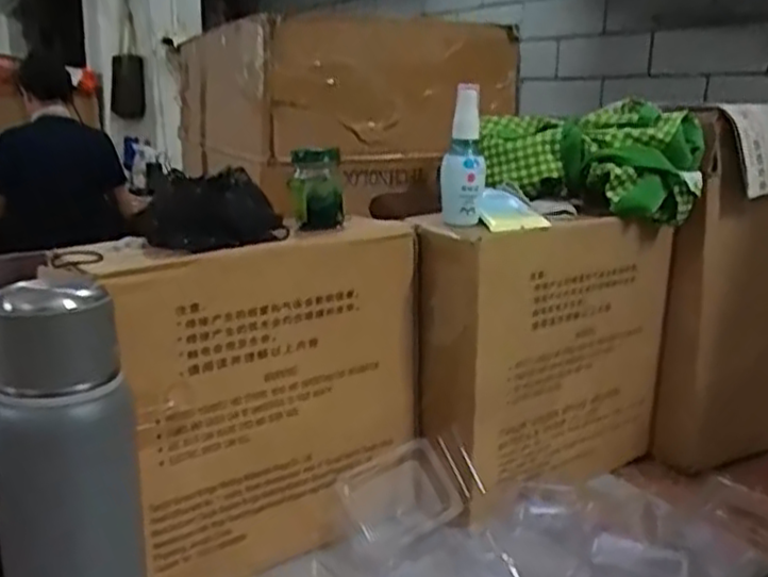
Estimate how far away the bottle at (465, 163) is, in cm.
66.6
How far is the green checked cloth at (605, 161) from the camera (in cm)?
76.0
